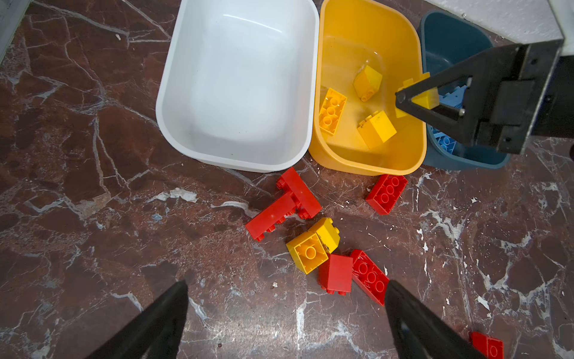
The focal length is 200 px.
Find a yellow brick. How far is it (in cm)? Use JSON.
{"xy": [375, 129], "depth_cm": 29.7}
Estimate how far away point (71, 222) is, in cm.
21.8
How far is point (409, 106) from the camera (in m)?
0.209
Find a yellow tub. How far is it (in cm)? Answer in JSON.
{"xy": [367, 34], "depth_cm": 33.9}
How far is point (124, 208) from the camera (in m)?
0.232
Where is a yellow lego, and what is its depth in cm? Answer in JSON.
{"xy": [305, 248], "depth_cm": 23.3}
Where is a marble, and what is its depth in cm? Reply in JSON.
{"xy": [122, 218], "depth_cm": 23.0}
